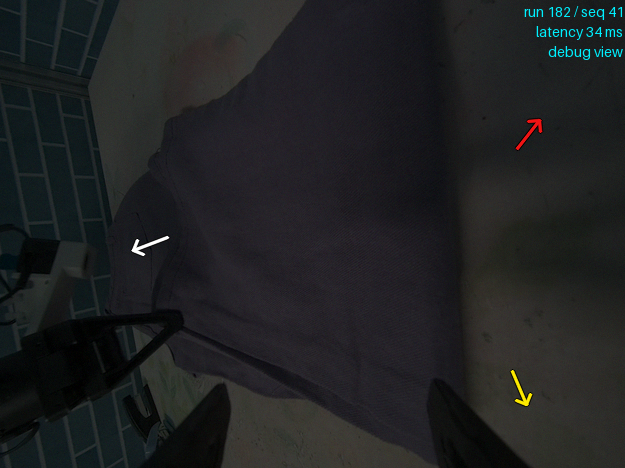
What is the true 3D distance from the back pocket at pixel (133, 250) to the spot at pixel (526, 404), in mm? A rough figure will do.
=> 529mm
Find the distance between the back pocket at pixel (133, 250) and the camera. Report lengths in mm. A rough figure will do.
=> 459mm
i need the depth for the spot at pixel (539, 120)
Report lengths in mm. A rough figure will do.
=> 107mm
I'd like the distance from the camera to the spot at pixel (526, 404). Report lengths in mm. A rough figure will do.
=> 118mm
